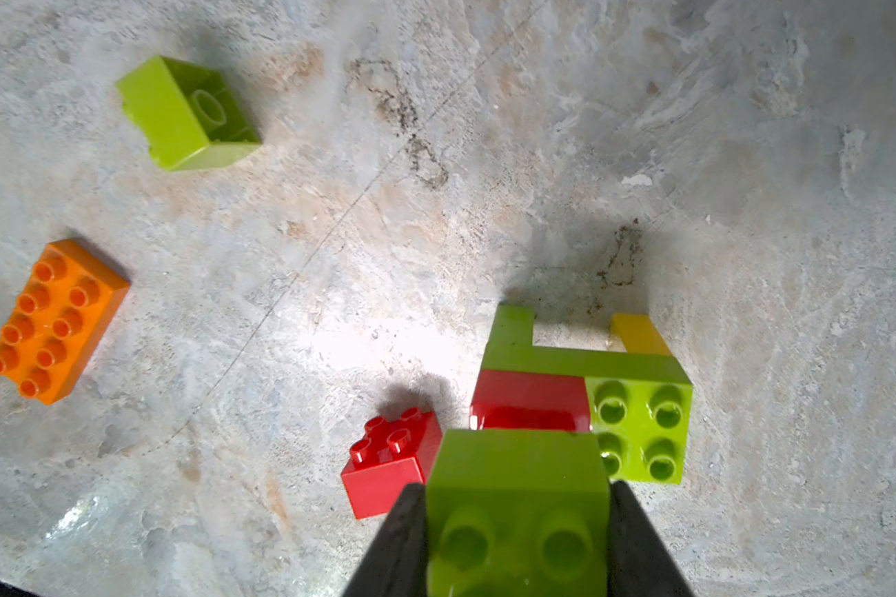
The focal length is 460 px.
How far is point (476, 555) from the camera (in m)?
0.08
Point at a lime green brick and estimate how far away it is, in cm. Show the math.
Location: (516, 487)
Opposite edges: (429, 545), (606, 545)
Apparent size = 606 - 429 = 177 px
Physical size ≈ 3.0 cm
Distance from the camera = focal length × physical size / apparent size = 460 × 3.0 / 177 = 7.8 cm
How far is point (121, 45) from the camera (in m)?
0.18
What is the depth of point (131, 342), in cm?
20.5
